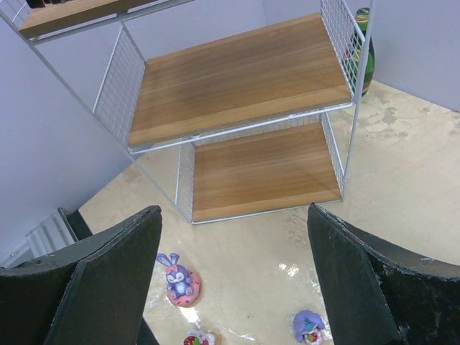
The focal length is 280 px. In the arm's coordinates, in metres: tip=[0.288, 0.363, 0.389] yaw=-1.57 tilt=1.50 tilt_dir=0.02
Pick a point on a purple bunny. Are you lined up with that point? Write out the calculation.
Purple bunny: at (177, 278)
Spot straight below the gripper: (294, 320)
Offset right in the picture ≈ -0.185 m
Offset up in the picture ≈ 0.066 m
Picture right, in the arm's axes = (cos(yaw), sin(yaw)) = (cos(-1.57), sin(-1.57)) = (0.001, -1.000)
Picture up, in the arm's axes = (-sin(yaw), cos(yaw)) = (1.000, 0.001)
Move = offset right × picture right + offset up × picture up = -0.185 × (0.001, -1.000) + 0.066 × (1.000, 0.001) = (0.066, 0.185) m
Target = tip + move = (0.288, 0.363) + (0.066, 0.185) = (0.354, 0.548) m
Distance to move = √(0.066² + 0.185²) = 0.196 m
Lined up (within 0.02 m)? 0.196 ≥ 0.02, so no
